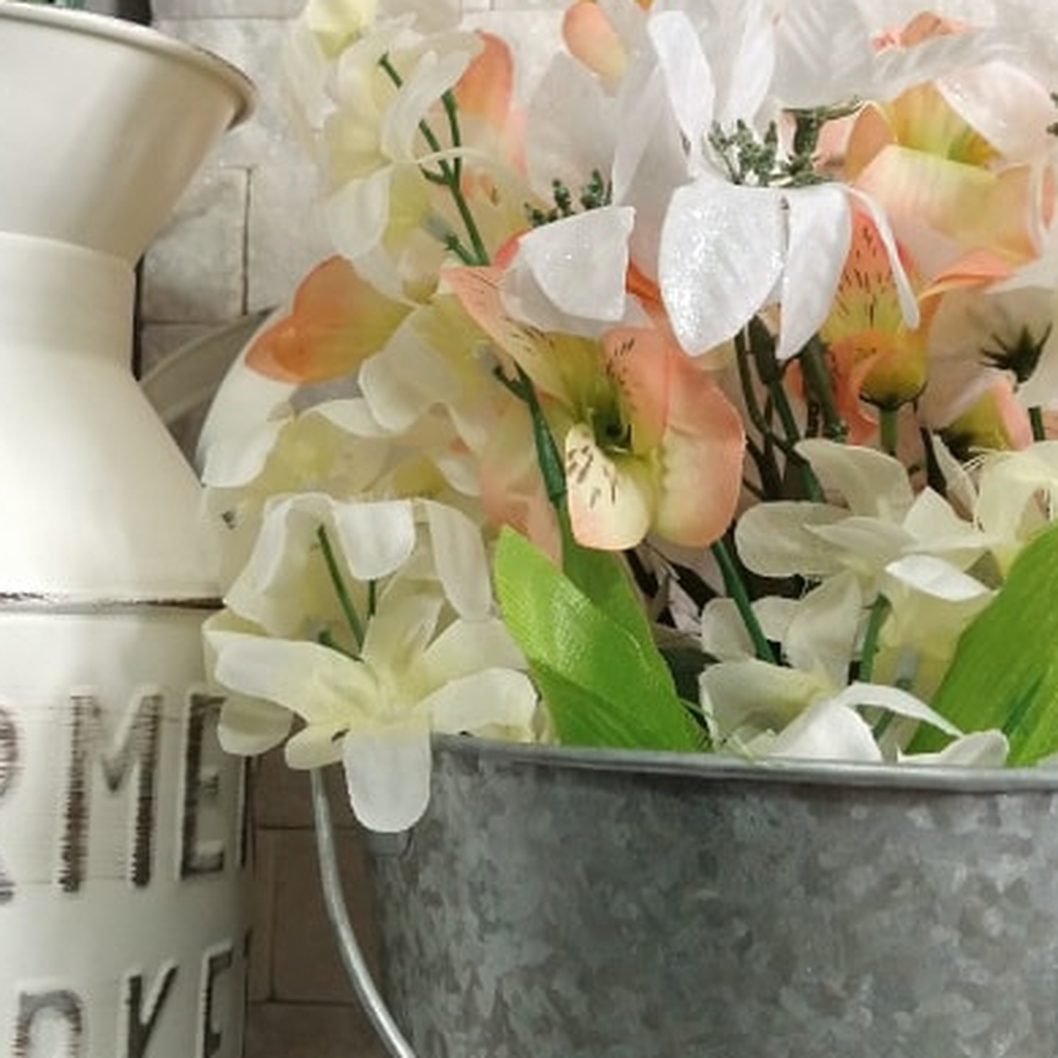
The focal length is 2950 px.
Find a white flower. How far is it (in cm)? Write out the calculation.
Pixel: (368, 645)
Edges: (270, 509), (431, 787)
Apparent size = sqrt((431 - 270)**2 + (787 - 509)**2) = 321 px
Real size ~ 6.0 cm
Distance from the camera = focal length * real size / apparent size = 2950 * 6.0 / 321 = 55.1 cm
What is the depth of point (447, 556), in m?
0.554
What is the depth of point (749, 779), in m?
0.505
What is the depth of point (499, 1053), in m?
0.541
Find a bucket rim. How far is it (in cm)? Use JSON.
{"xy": [947, 776], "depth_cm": 49.4}
